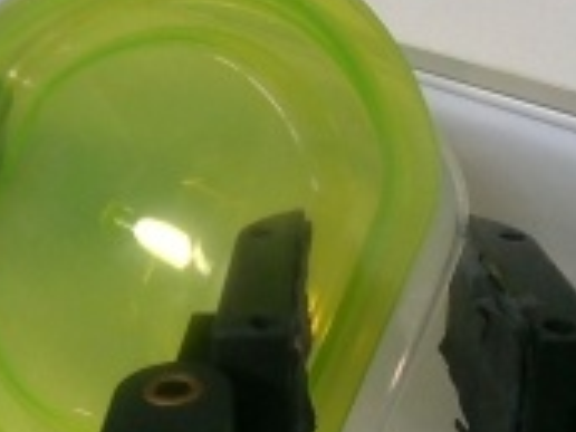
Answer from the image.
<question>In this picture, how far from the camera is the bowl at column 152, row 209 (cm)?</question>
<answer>Around 13.2 cm.</answer>
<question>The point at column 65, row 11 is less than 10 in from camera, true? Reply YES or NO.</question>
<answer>YES</answer>
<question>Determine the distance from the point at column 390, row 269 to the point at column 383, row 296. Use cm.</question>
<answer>Best guess: 0.4 cm.</answer>
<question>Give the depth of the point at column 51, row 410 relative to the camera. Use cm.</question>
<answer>Estimated at 13.3 cm.</answer>
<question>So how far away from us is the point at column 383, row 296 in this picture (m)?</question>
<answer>It's about 0.093 m away.</answer>
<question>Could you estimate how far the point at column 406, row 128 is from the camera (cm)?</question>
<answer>9.8 cm from the camera.</answer>
